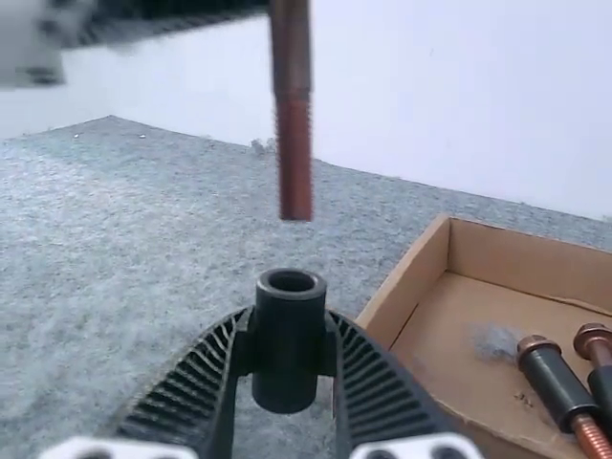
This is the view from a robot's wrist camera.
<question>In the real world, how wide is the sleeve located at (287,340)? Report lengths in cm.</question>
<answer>1.9cm</answer>
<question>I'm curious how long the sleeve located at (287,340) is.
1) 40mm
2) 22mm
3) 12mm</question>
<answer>1</answer>
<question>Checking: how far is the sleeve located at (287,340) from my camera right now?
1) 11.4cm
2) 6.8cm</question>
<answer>1</answer>
